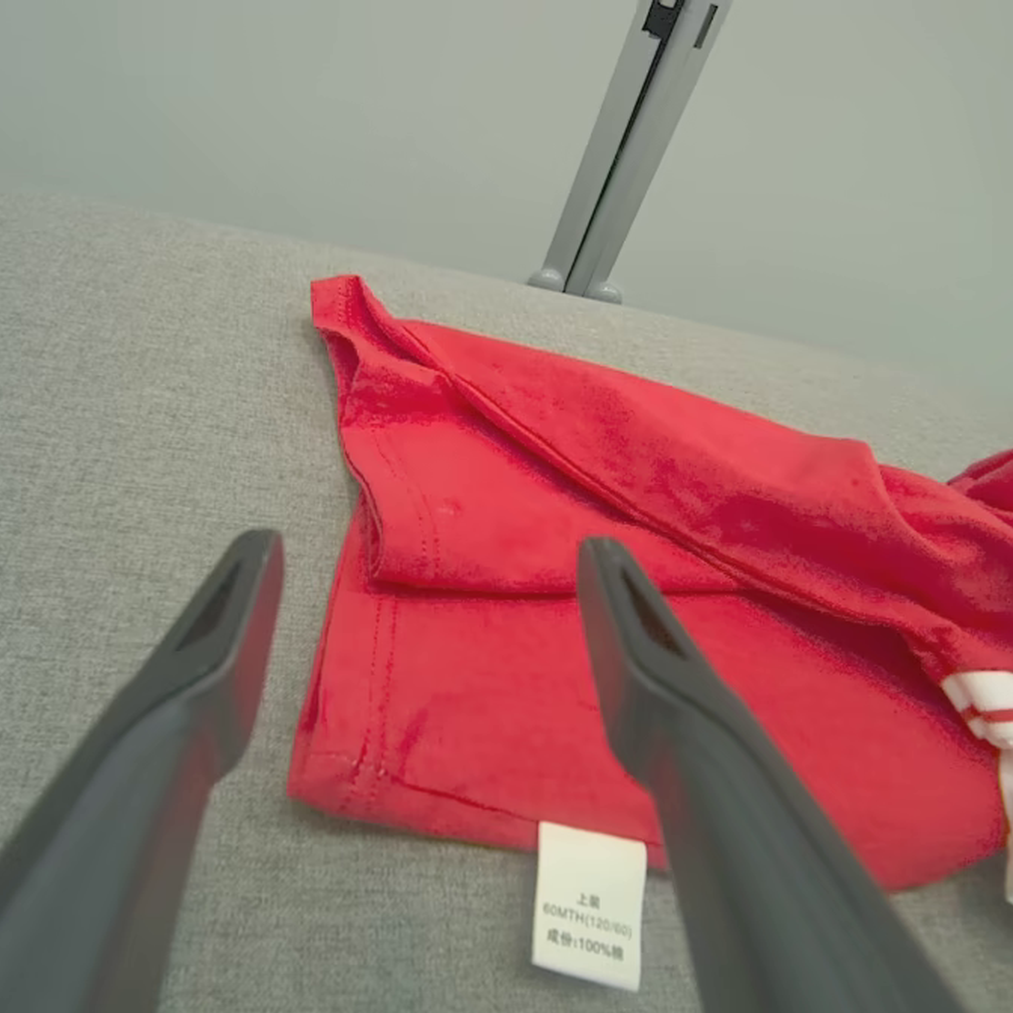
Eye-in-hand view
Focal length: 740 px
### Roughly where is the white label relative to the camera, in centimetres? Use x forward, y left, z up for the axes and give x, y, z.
(16.8, -4.3, -8.3)

